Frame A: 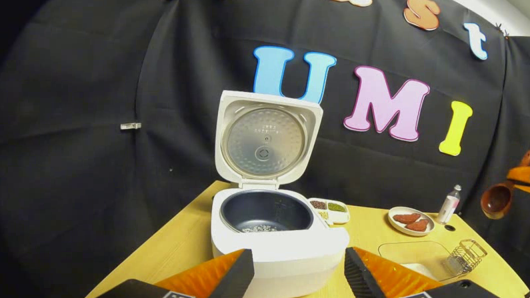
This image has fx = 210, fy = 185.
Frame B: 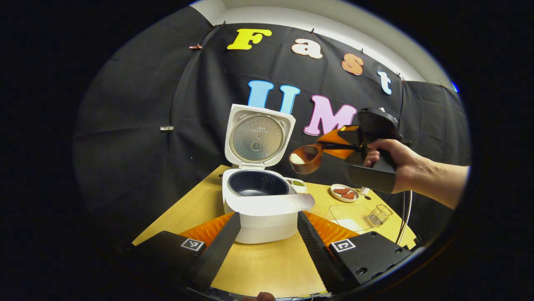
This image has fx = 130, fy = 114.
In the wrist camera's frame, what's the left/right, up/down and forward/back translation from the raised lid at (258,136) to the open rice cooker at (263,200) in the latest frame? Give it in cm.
right by 2.3 cm, then down by 19.2 cm, then back by 18.2 cm
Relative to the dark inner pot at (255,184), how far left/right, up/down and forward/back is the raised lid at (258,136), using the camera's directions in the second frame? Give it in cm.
right by 1.9 cm, then up by 21.3 cm, then back by 6.6 cm
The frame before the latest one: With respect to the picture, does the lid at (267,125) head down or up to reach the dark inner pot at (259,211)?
down
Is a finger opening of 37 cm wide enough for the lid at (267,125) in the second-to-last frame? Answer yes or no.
yes
